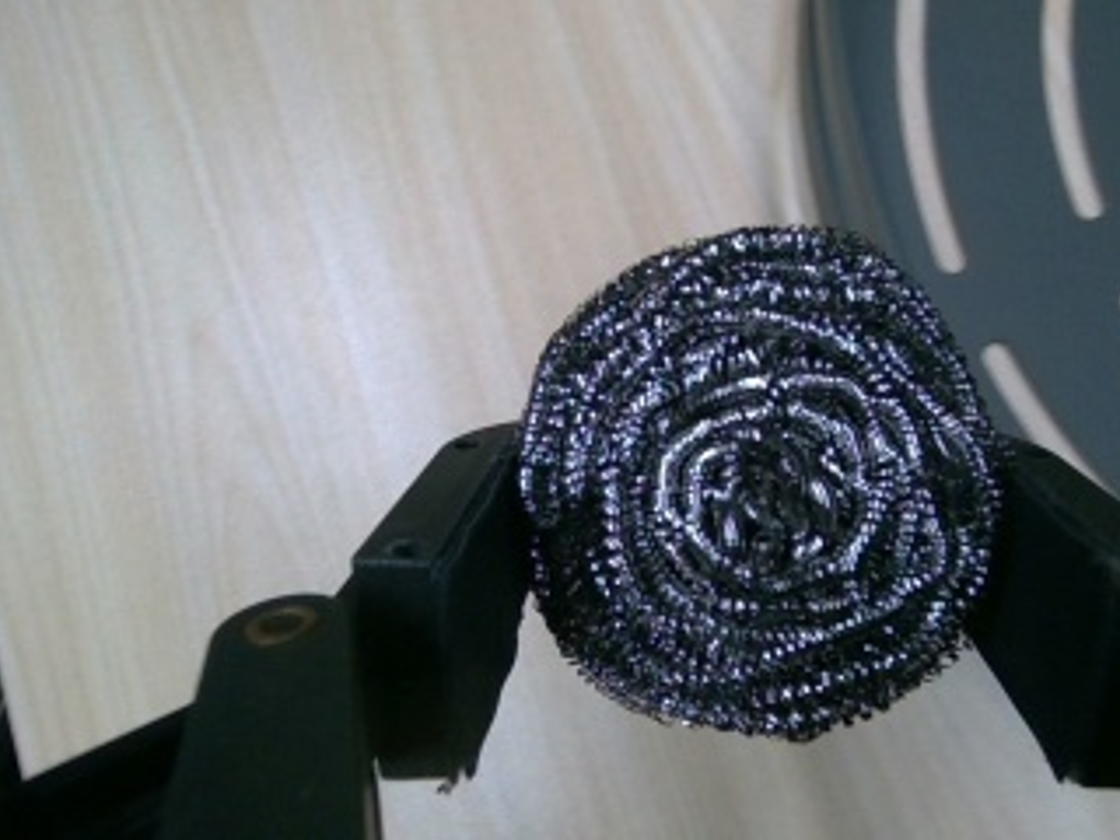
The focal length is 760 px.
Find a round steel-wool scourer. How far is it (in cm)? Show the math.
Pixel: (761, 446)
Edges: (759, 229), (759, 733)
Size in pixels = 733 - 229 = 504 px
Physical size ≈ 4.9 cm
Depth = focal length · physical size / size in pixels = 760 · 4.9 / 504 = 7.4 cm
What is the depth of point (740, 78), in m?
0.208
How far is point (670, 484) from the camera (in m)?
0.070
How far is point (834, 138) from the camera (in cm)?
20.3
